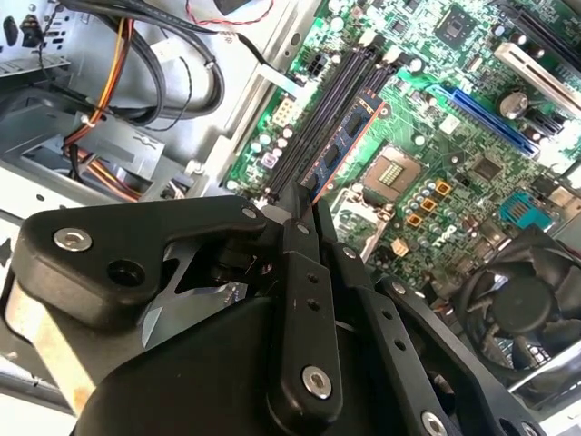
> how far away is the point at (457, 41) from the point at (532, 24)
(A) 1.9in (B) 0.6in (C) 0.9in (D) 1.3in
A
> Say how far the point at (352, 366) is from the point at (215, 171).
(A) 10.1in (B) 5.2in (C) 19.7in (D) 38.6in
A
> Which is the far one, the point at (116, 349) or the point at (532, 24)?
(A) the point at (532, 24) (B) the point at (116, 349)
A
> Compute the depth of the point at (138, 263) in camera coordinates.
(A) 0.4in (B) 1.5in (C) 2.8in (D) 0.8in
C
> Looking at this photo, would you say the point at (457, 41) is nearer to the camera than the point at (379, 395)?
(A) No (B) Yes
A
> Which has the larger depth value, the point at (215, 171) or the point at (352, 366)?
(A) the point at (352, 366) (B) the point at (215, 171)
B
